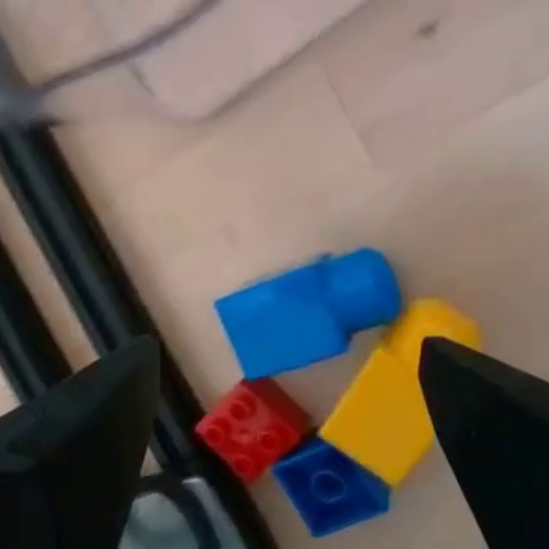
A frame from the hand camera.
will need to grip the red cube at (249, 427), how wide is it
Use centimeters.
Approx. 3.6 cm.
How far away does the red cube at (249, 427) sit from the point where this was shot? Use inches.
Approx. 7.5 in.
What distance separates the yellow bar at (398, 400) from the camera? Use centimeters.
Approx. 16.1 cm.
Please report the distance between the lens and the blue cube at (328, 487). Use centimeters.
Approx. 18.0 cm.
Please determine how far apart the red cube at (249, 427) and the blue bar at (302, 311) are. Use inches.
Approx. 2.2 in.
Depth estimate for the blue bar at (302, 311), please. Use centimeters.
Approx. 16.5 cm.
